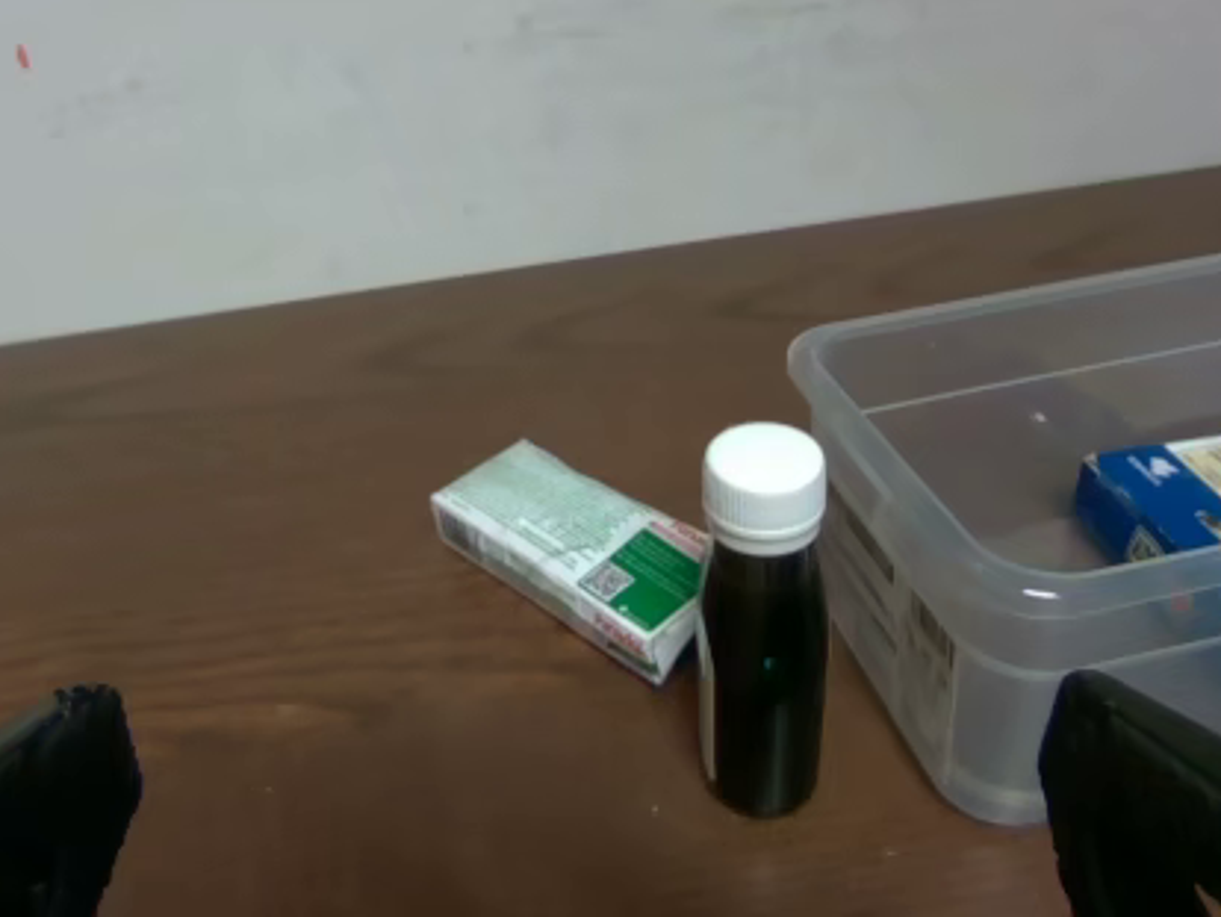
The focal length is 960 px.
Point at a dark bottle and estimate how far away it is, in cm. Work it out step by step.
Location: (765, 470)
Edges: (700, 620), (827, 620)
Apparent size = 827 - 700 = 127 px
True size: about 3.2 cm
Distance from the camera = focal length * true size / apparent size = 960 * 3.2 / 127 = 24.2 cm
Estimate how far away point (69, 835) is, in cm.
8.5
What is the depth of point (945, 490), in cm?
34.5
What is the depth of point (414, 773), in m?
0.29
